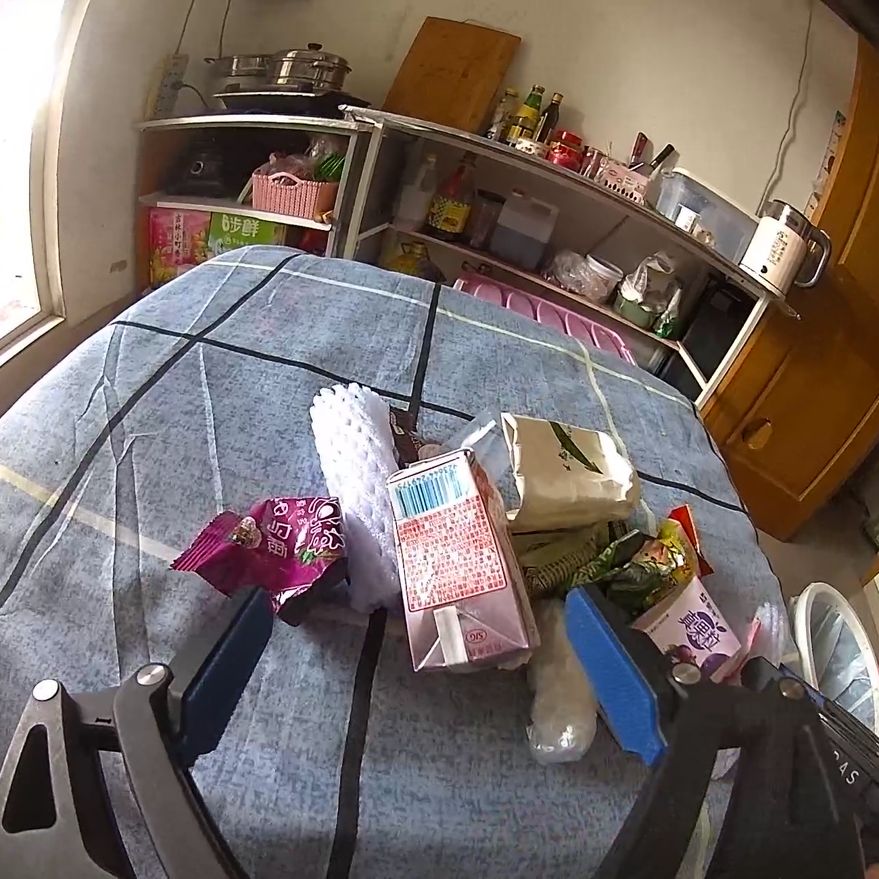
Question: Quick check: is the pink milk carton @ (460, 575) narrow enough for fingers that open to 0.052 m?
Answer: yes

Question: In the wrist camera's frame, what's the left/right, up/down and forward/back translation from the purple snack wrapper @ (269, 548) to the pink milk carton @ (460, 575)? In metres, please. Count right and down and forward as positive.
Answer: 0.063, 0.007, -0.005

